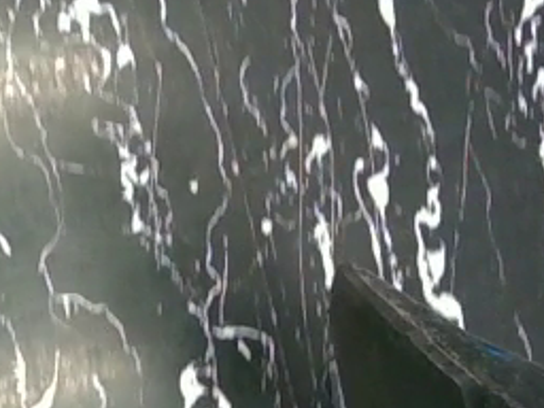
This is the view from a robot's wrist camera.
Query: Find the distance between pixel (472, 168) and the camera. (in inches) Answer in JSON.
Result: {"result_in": 21.1}
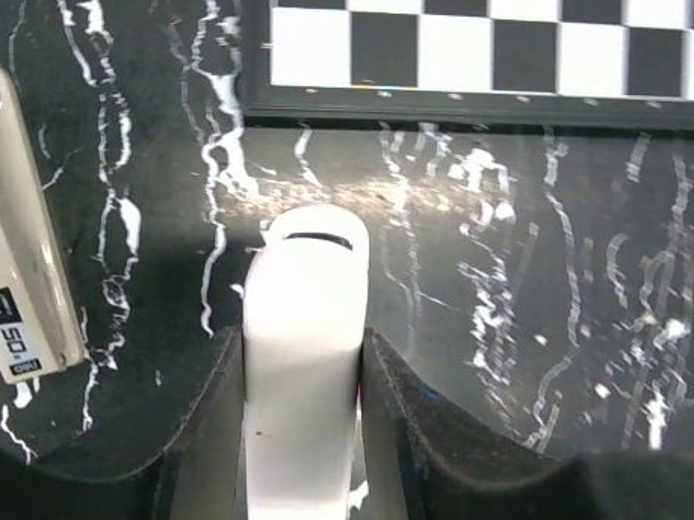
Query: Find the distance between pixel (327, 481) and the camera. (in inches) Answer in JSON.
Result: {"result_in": 6.0}
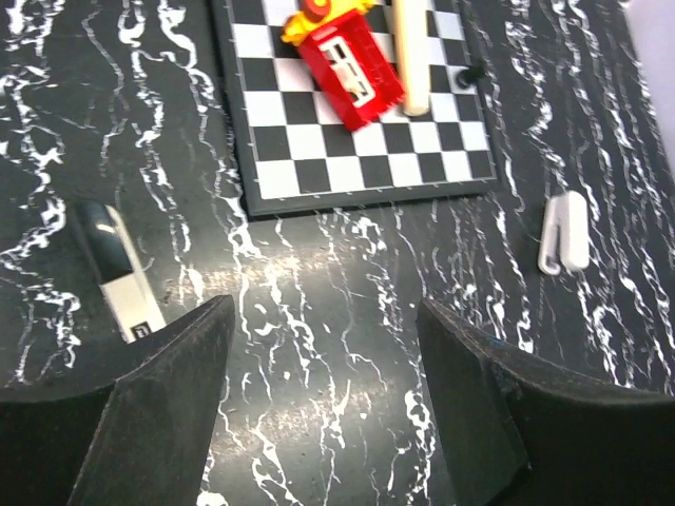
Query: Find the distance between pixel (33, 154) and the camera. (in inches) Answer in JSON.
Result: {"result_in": 13.4}
